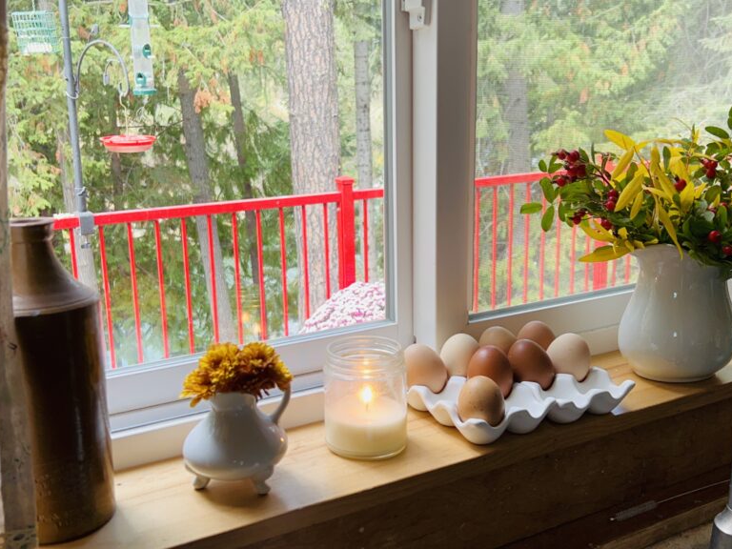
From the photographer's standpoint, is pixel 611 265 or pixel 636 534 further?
pixel 611 265

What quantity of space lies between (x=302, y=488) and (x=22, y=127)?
0.56 m

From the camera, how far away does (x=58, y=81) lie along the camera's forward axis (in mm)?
970

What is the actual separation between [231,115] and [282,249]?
30cm

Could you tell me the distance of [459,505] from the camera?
103cm

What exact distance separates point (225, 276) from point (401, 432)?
0.41 metres

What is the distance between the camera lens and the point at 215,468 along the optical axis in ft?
2.89

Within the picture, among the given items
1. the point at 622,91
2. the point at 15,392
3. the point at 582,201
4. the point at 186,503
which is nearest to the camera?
the point at 15,392

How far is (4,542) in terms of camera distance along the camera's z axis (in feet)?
2.41

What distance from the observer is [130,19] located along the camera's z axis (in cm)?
99

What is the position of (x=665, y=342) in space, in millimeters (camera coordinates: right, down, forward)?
(462, 105, 1181)

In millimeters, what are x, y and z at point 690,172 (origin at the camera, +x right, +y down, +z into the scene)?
(467, -146, 1103)

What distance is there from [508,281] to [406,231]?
0.23 metres

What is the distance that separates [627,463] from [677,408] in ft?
0.37

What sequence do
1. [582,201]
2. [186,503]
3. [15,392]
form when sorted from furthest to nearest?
[582,201], [186,503], [15,392]

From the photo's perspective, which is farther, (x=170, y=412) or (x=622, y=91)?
(x=622, y=91)

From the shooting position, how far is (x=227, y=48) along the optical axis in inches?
41.7

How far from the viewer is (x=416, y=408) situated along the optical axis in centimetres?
115

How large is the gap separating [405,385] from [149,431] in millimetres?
343

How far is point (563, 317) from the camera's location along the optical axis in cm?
135

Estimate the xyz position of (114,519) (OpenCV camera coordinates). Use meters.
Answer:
(-0.28, 0.28, 0.88)

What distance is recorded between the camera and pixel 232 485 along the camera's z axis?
36.9 inches

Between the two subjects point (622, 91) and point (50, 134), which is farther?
point (622, 91)
